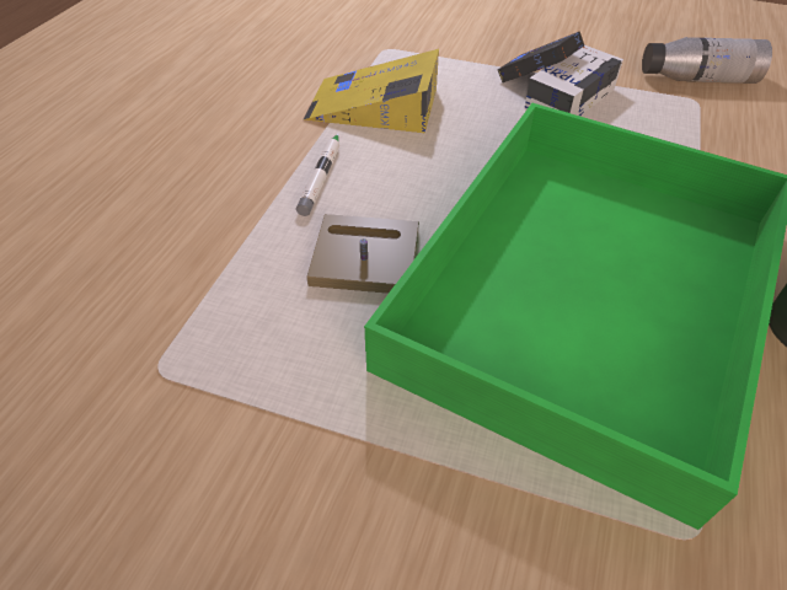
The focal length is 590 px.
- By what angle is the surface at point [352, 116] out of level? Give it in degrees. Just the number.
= 90
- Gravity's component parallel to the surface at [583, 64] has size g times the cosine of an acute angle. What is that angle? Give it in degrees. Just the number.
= 90
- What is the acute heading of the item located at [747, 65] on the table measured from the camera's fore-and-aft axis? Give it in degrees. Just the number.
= 87
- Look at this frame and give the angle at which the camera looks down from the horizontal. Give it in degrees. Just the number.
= 49
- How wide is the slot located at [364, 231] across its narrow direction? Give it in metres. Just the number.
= 0.011
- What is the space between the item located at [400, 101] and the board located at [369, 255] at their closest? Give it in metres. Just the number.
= 0.135
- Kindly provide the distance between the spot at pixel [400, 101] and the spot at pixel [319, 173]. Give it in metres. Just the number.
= 0.109
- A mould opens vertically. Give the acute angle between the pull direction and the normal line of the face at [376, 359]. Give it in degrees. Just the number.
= 90
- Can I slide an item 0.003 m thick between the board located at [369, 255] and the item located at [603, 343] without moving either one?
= Yes
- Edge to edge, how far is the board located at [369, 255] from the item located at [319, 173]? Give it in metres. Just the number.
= 0.015
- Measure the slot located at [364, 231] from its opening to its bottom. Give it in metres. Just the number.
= 0.005
